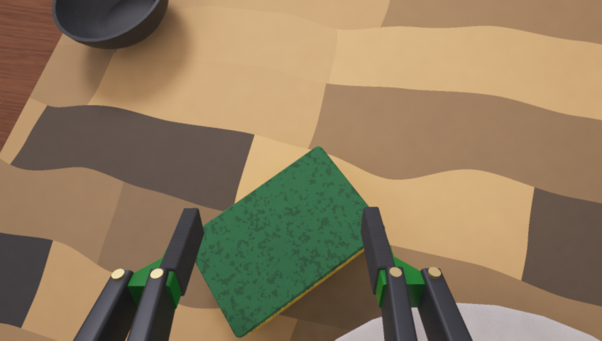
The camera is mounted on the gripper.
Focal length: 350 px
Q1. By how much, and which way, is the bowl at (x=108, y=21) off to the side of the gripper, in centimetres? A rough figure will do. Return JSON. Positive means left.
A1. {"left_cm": 16}

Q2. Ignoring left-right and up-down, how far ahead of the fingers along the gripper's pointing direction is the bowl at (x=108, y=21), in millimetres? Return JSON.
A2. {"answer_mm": 208}

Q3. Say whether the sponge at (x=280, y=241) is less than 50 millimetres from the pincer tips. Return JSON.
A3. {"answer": true}

